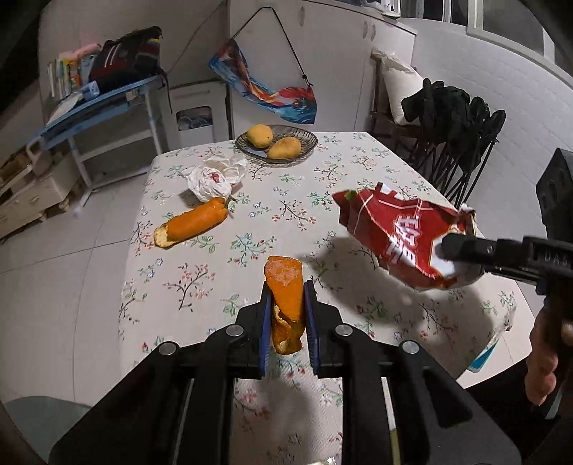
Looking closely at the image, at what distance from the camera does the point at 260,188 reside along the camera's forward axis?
312mm

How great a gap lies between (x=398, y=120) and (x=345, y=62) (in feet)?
1.519

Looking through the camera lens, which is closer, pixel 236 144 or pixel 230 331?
pixel 230 331

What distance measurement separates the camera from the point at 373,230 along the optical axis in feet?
0.495

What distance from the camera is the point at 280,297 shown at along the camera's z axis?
10.2 cm

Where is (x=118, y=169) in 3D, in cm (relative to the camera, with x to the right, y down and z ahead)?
(-114.9, -43.4, 115.3)

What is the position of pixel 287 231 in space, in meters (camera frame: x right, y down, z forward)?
(0.002, -0.001, 0.256)

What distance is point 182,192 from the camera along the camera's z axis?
0.298 meters

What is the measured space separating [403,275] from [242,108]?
118.5 cm

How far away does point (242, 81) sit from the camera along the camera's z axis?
0.901 m

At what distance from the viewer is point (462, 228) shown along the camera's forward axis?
131 mm

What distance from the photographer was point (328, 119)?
1240mm

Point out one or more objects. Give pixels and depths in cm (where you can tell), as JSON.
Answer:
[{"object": "blue desk", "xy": [104, 104]}, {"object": "longer orange peel", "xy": [193, 224], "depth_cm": 23.3}, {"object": "crumpled white tissue", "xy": [213, 177], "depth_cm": 27.8}, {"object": "floral table", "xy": [287, 200], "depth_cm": 29.5}, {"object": "woven dish", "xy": [308, 138], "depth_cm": 40.1}]

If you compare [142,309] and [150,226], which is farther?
[150,226]

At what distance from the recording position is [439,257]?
0.129 meters

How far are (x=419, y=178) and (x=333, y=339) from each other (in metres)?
0.393

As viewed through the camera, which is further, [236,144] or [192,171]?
[236,144]

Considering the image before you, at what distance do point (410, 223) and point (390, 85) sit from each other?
4.391 feet
